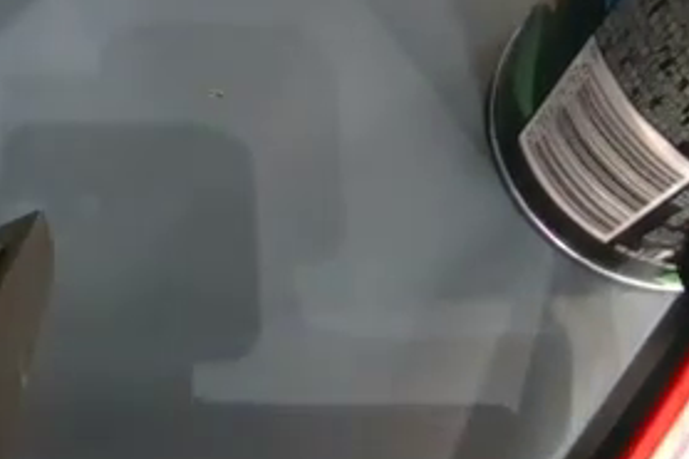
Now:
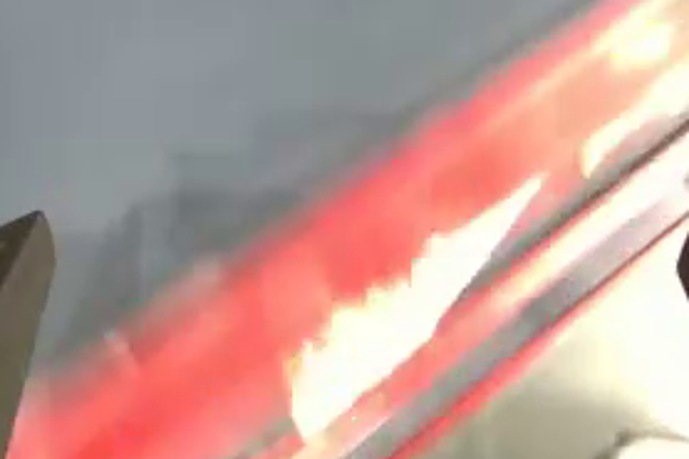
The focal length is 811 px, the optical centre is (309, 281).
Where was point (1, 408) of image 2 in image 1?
on the gripper
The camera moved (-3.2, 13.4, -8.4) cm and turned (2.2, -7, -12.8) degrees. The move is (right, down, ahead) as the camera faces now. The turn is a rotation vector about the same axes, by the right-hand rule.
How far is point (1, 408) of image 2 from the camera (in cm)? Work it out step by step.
Same point in image 1: it moves with the camera, so can't triangulate
Depth ≈ 10.4 cm
